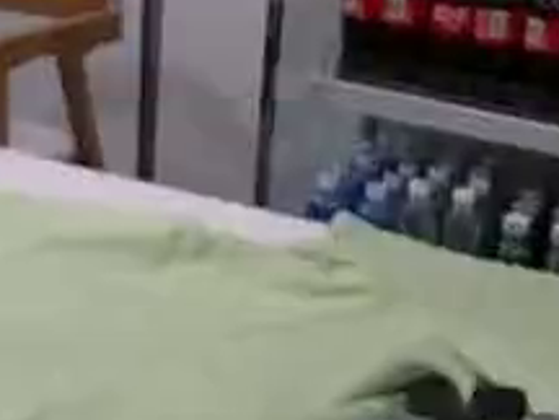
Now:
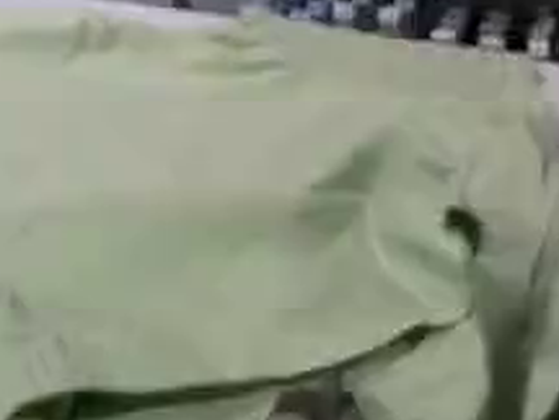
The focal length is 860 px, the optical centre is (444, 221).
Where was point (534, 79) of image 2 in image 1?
out of view
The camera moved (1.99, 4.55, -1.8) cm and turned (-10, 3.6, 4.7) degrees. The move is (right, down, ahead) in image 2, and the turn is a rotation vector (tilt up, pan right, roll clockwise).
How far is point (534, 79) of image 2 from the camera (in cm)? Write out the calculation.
Same point in image 1: out of view, so can't triangulate
Estimated depth ≈ 48.2 cm
